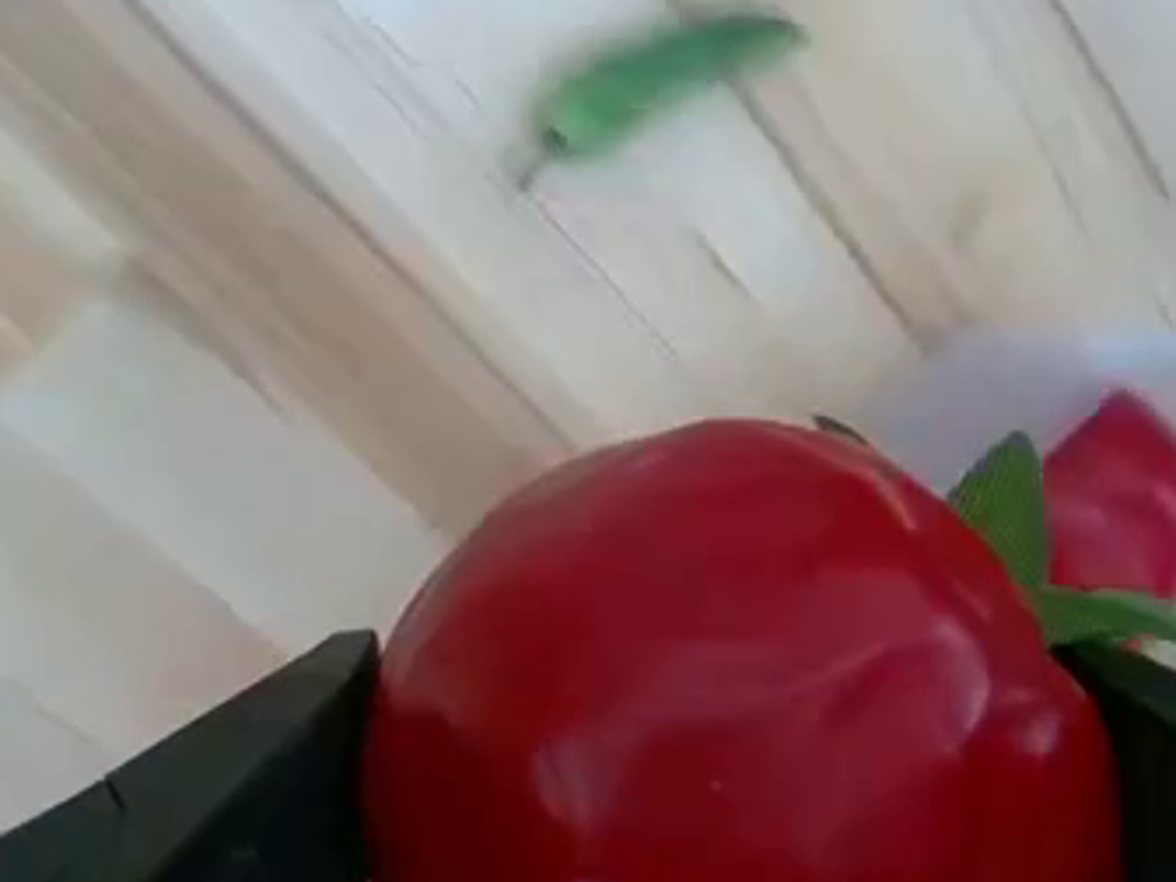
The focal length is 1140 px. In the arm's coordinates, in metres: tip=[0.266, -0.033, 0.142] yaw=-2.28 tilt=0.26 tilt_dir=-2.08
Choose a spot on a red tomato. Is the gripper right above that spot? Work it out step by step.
Red tomato: at (740, 782)
Going straight down, the gripper lands at: (717, 686)
Error right in the image ≈ -0.009 m (as if seen from straight overhead; perspective puts the point's pixel right of the landing spot)
Error up in the image ≈ 0.008 m (as if seen from straight overhead; perspective puts the point's pixel below the landing spot)
Image right, in the arm's axes = (cos(yaw), sin(yaw)) = (cos(-2.28), sin(-2.28)) = (-0.651, -0.759)
Image up, in the arm's axes = (-sin(yaw), cos(yaw)) = (0.759, -0.651)
Move = error right · image right + error up · image up = -0.009 · (-0.651, -0.759) + 0.008 · (0.759, -0.651) = (0.012, 0.002) m
Goal = tip + move = (0.266, -0.033) + (0.012, 0.002) = (0.278, -0.031) m
Length of the move = √(0.012² + 0.002²) = 0.012 m
Lined up (within 0.02 m)? 0.012 < 0.02, so yes
